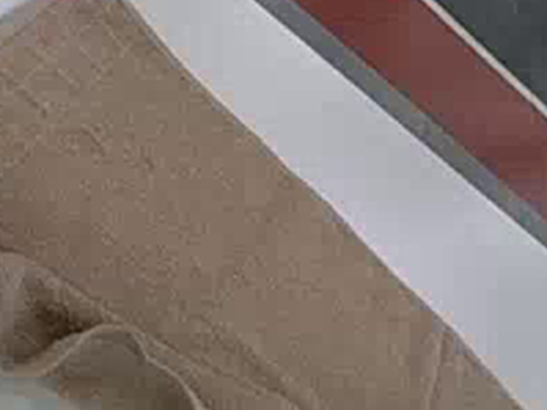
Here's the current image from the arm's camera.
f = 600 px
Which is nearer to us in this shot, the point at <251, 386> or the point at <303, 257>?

The point at <251, 386>

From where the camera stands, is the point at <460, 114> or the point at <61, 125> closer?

The point at <61, 125>

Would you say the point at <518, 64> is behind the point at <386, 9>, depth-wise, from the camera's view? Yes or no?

Yes

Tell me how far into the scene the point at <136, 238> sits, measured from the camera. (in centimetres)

35.5 cm

